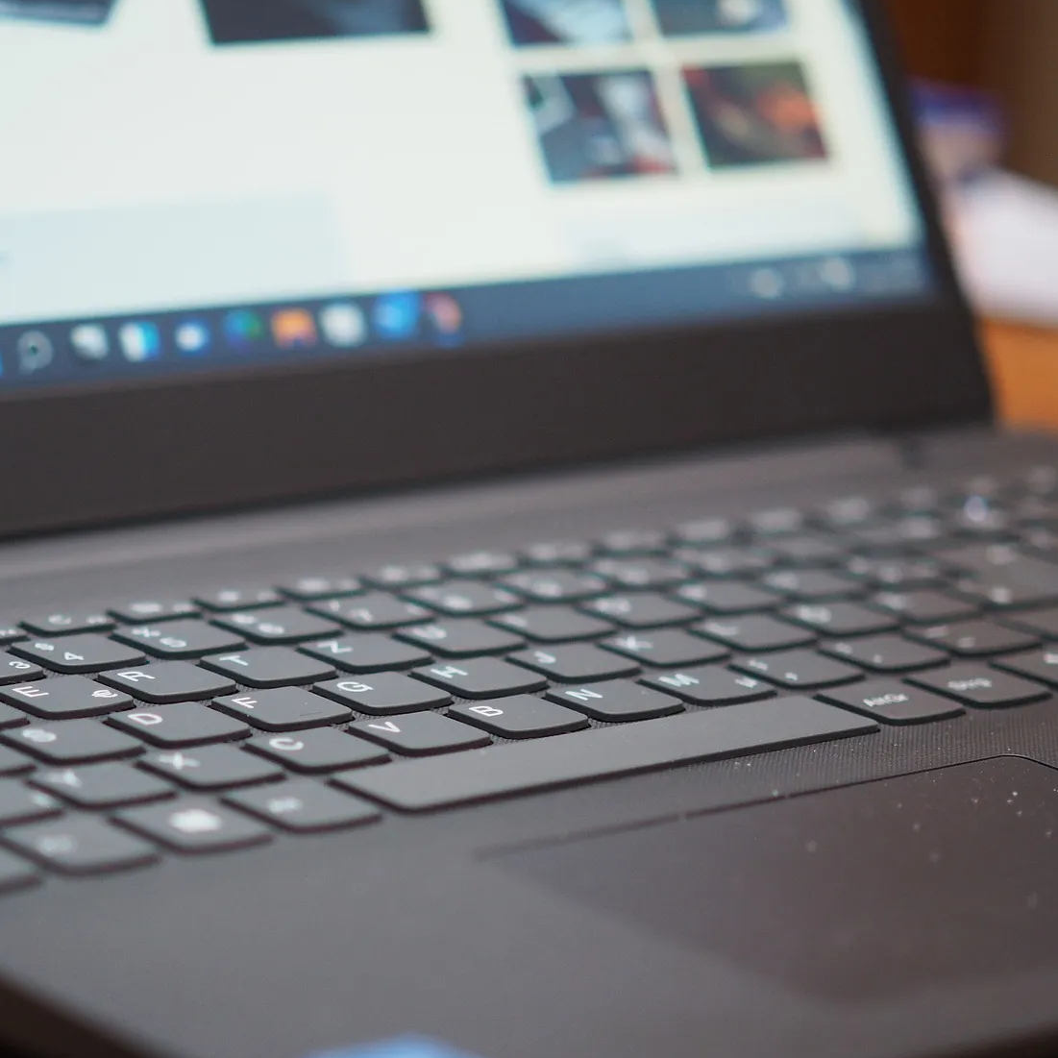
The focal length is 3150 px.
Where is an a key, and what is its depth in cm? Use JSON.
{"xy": [603, 755], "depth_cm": 44.9}
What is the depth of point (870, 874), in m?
0.411
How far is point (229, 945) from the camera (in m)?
0.381
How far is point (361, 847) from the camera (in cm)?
41.5
